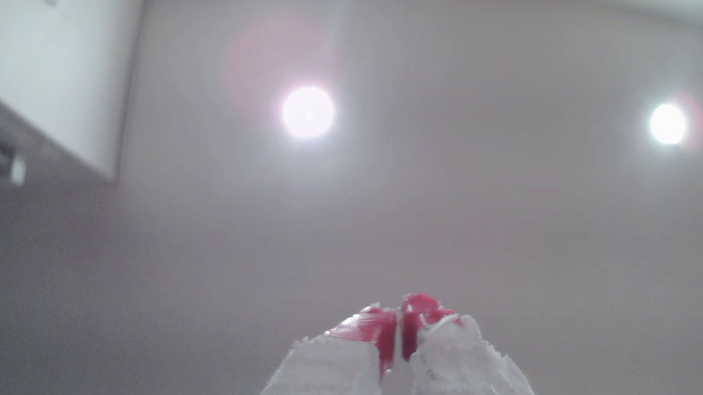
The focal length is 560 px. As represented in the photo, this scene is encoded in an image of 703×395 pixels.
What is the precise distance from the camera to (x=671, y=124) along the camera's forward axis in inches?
49.62

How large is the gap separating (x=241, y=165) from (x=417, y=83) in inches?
18.33

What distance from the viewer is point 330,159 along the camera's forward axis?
1293 mm

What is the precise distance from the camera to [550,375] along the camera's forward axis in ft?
3.904

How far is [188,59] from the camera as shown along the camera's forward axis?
1349 mm

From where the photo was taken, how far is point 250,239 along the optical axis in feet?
4.183

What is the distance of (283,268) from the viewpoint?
126.2 centimetres

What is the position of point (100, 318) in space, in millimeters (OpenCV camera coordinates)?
(-647, 313, 1263)

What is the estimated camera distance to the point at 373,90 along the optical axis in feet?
4.306

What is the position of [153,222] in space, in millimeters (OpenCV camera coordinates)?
(-488, 61, 1293)

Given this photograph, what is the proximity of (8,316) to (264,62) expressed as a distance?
1039mm

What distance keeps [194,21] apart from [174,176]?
1.402 ft

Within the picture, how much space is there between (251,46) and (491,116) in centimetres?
62.4

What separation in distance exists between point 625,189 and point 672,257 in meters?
0.234

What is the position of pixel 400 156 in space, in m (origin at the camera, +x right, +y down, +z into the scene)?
(0.115, -0.095, 1.286)

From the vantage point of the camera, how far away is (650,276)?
1.207m

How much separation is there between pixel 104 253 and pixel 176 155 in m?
0.320

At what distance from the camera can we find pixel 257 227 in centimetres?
127.9
